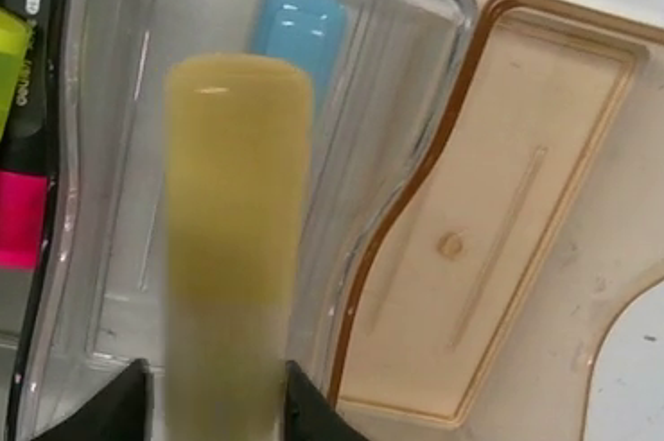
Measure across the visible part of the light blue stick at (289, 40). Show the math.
Real size ≈ 2.6 cm
Endpoints: (253, 28), (338, 56)
Apparent size = √((338 - 253)² + (56 - 28)²) = 89 px
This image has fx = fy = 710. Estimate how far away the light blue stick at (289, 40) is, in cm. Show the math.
Distance = focal length · real size / apparent size = 710 · 2.6 / 89 = 20.7 cm
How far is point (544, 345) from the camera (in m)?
0.257
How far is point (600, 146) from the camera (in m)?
0.220
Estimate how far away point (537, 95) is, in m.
0.213
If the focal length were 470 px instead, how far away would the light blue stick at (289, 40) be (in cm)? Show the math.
Distance = focal length · real size / apparent size = 470 · 2.6 / 89 = 13.7 cm
